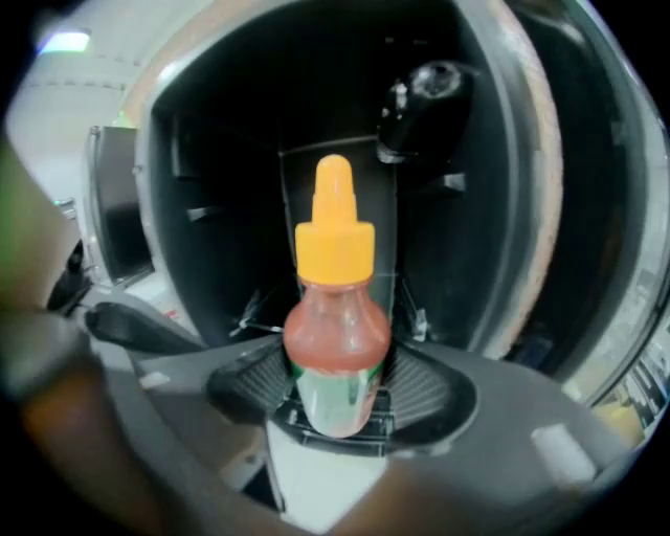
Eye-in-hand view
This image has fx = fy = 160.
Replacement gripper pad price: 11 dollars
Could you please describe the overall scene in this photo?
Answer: A bottle with a yellow-orange cap and reddish contents stands between the dark jaws of a gripper, in front of a dark, box-like open compartment. The wide-angle view is rounded with black corners, and a pale ceiling with a bright light shows at the upper left.
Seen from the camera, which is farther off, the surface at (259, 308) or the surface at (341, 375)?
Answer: The surface at (259, 308)
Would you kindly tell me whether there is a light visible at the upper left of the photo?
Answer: Yes, there is.
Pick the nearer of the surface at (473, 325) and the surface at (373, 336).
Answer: The surface at (373, 336)
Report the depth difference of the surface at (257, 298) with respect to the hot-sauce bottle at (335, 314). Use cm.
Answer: 21.5 centimetres
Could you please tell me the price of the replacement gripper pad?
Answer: 11 dollars
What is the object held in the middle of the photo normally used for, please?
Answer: Holding and dispensing sauce
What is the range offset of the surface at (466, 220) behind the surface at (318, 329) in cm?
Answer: 3.9 centimetres
